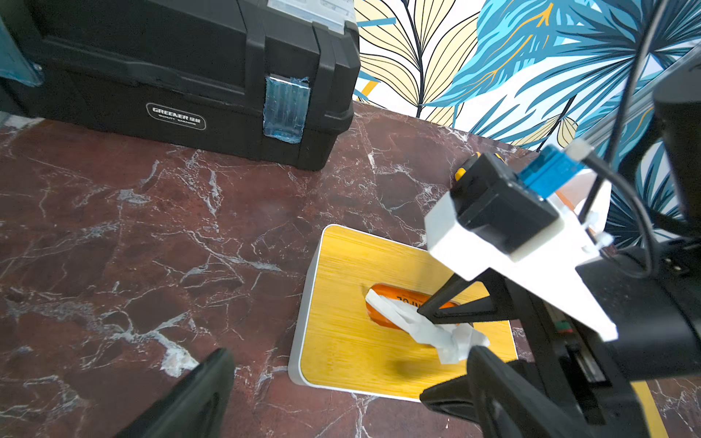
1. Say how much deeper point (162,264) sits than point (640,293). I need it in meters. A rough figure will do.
0.14m
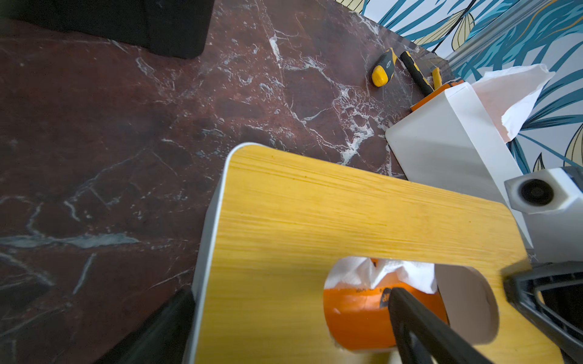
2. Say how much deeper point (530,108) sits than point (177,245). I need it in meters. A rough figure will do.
0.15m
